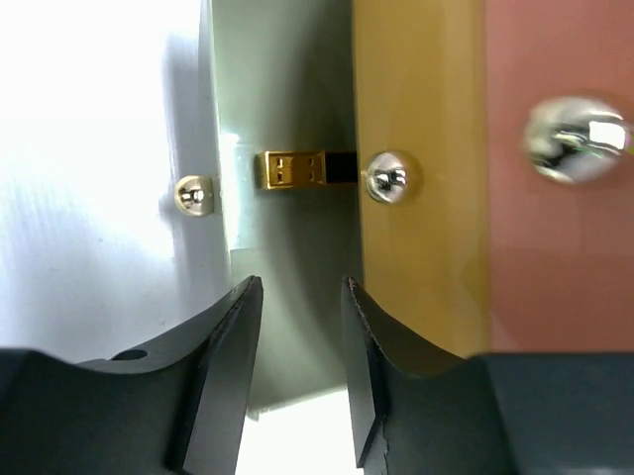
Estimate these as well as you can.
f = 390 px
The distance from the camera to the spot at column 482, row 255 is 128 mm.
The distance from the camera to the spot at column 279, row 261 is 257 mm.
The distance from the camera to the spot at column 328, row 63 is 235 mm.
